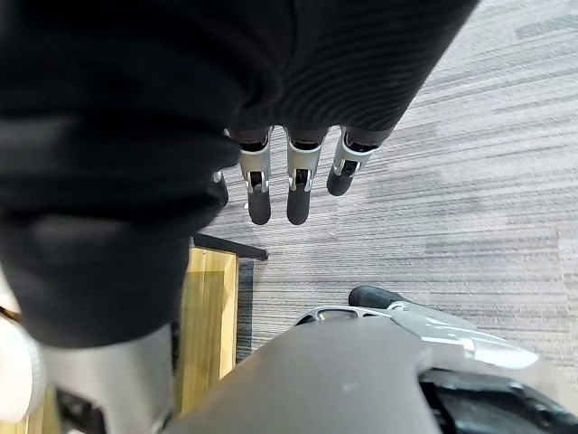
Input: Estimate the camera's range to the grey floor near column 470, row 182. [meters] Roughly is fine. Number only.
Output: 0.49
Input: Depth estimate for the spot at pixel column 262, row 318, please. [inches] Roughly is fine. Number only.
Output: 25
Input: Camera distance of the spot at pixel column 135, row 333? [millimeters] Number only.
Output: 51
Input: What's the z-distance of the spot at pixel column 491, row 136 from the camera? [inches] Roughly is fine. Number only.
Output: 19
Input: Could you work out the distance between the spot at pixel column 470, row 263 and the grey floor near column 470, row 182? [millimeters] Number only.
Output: 145
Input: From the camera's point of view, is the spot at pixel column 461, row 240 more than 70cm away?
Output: No
